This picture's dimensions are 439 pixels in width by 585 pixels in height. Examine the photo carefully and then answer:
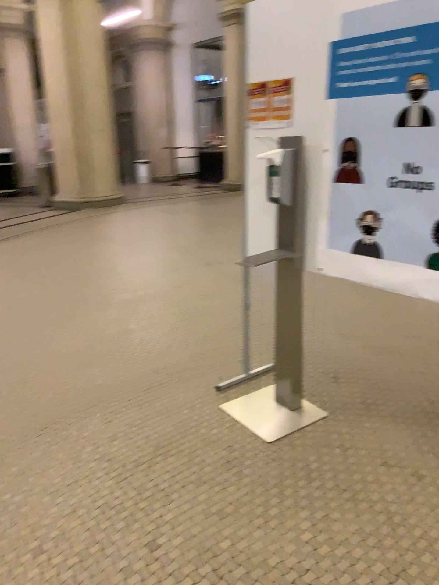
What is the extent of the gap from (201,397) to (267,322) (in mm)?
1205

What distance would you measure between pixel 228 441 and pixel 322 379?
0.78m

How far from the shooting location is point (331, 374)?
9.33ft

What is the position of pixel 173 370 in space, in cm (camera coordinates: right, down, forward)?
(-27, 51, 296)

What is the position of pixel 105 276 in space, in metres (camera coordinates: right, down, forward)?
(-1.15, -0.10, 4.92)

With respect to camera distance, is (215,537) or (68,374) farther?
(68,374)

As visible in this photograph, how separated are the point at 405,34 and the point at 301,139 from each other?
56 centimetres

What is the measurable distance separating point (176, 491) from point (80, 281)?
323 cm

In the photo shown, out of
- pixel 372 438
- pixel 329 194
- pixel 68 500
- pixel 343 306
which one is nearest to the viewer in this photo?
pixel 68 500

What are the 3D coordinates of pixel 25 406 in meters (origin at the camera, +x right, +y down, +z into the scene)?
(-1.03, 0.65, 2.59)

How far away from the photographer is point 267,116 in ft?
7.43

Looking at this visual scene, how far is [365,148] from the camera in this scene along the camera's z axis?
6.24 feet

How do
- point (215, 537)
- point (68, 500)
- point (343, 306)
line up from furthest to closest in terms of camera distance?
point (343, 306) → point (68, 500) → point (215, 537)

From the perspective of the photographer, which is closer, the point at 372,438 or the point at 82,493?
the point at 82,493

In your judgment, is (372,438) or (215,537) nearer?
(215,537)

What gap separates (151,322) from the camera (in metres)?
3.71

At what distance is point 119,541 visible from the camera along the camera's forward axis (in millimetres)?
1697

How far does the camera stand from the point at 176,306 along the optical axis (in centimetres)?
403

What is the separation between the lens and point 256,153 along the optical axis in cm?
238

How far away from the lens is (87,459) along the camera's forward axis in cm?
215

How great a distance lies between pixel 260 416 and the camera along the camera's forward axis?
244 centimetres

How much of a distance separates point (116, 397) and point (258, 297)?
1.92 m

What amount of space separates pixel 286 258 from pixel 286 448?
86 cm
